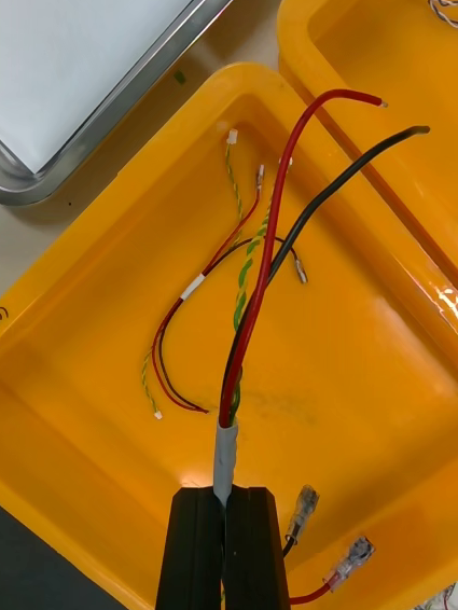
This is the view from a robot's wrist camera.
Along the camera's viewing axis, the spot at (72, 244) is two hundred thirty millimetres out.
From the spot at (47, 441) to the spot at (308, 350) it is two hundred eleven millimetres.
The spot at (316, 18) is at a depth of two hundred nine millimetres.
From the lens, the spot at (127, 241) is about two hundred ninety-five millimetres away.
